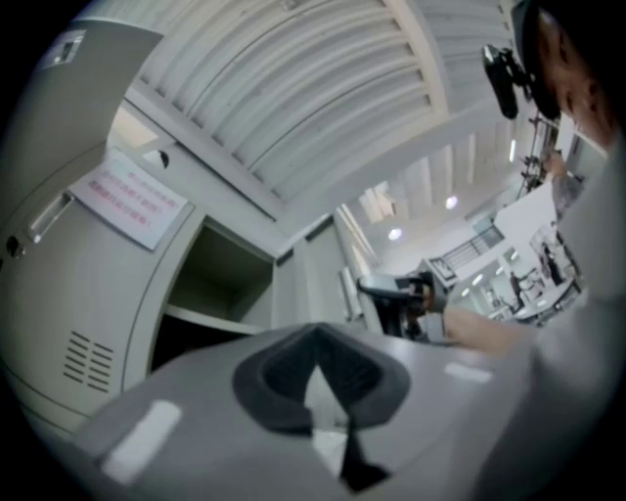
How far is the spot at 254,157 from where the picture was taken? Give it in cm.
111.2 centimeters
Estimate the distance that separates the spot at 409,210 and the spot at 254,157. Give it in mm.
5817 millimeters
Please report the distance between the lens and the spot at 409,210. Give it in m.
5.052 meters
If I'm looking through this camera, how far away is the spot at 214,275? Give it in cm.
47.8 centimeters
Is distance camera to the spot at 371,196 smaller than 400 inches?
Yes
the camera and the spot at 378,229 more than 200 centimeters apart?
Yes
